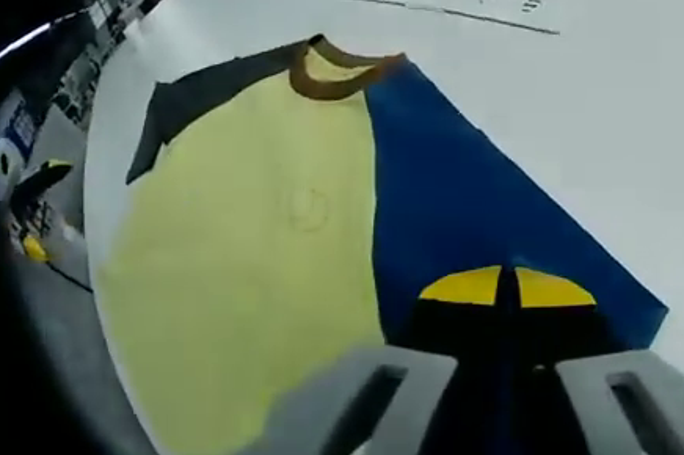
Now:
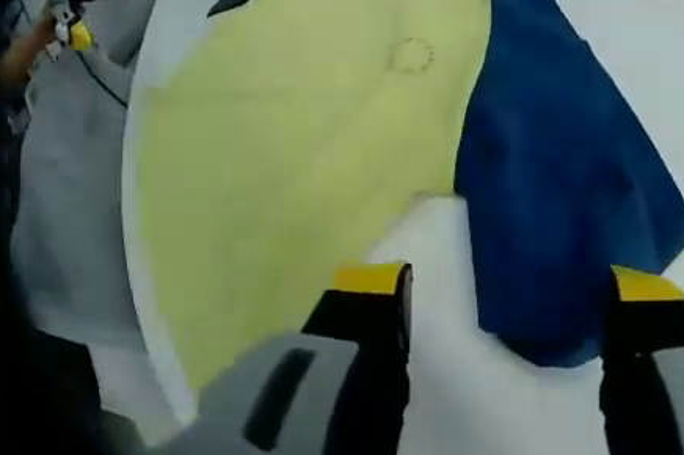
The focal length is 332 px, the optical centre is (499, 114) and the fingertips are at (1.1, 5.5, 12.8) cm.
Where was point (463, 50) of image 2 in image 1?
[353, 184]
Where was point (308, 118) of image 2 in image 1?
[236, 298]
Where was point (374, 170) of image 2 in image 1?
[310, 343]
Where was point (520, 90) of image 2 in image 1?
[420, 215]
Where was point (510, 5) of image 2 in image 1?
[390, 110]
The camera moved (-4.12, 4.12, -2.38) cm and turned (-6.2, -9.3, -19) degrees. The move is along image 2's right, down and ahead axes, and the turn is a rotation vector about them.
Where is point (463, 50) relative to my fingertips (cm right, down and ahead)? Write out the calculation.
In image 1: (353, 184)
Lens distortion: too large to triangulate
Depth by eye: about 22.9 cm
Right of the camera = (x - centre x) * depth / focal length = (463 - 499) * 22.9 / 332 = -2.5 cm
Down from the camera = (y - centre y) * depth / focal length = (50 - 114) * 22.9 / 332 = -4.4 cm
From the fingertips = (right, down, depth) - fingertips = (-2.5, -4.4, 22.9) - (1.1, 5.5, 12.8) = (-3.6, -9.9, 10.1) cm
If I closed now, would that point be between the fingertips? no
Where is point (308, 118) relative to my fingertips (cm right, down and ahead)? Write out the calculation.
In image 1: (236, 298)
Lens distortion: too large to triangulate
Depth by eye: about 20.1 cm
Right of the camera: about -13.2 cm
Down from the camera: about 0.3 cm
From the fingertips = (right, down, depth) - fingertips = (-13.2, 0.3, 20.1) - (1.1, 5.5, 12.8) = (-14.3, -5.2, 7.3) cm
If I closed now, would that point be between the fingertips? no
